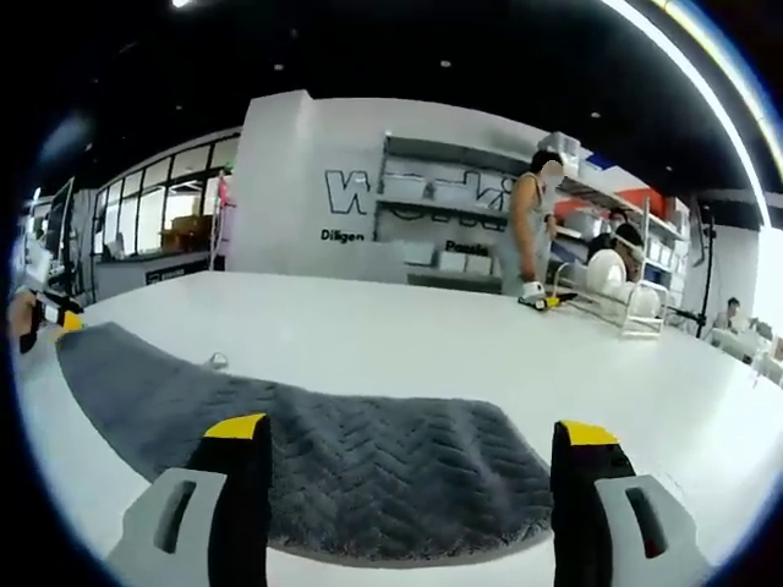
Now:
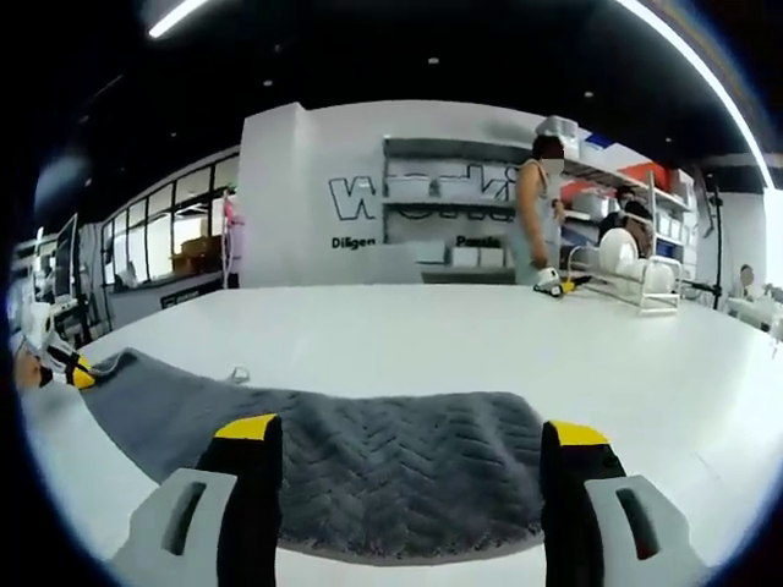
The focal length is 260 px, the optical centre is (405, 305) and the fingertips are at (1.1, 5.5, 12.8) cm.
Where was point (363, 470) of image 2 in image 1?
[338, 469]
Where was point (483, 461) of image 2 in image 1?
[459, 469]
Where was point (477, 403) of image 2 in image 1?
[455, 410]
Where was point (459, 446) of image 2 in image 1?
[435, 452]
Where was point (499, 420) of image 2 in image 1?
[477, 428]
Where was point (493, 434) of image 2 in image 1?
[470, 443]
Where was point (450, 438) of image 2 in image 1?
[427, 443]
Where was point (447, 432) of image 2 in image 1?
[423, 436]
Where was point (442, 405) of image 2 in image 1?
[419, 409]
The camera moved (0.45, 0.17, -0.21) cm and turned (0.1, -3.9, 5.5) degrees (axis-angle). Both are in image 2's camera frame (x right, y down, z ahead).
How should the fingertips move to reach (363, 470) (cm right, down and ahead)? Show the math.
Match in image 1: (338, 469)
Lens distortion: too large to triangulate
Depth by eye ≈ 16.1 cm
Right of the camera ≈ -3.0 cm
Down from the camera ≈ 12.0 cm
From the fingertips = (right, down, depth) - fingertips = (-3.0, 12.0, 16.1) - (1.1, 5.5, 12.8) = (-4.1, 6.5, 3.3) cm
If I closed now, would that point be between the fingertips? no
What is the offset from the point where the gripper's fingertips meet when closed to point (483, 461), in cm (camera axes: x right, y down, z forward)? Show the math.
Match in image 1: (459, 469)
Lens distortion: too large to triangulate
Depth by eye ≈ 16.0 cm
Right of the camera ≈ 5.7 cm
Down from the camera ≈ 11.5 cm
From the fingertips = (right, down, depth) - fingertips = (5.7, 11.5, 16.0) - (1.1, 5.5, 12.8) = (4.6, 6.0, 3.2) cm
If I closed now, would that point be between the fingertips? no
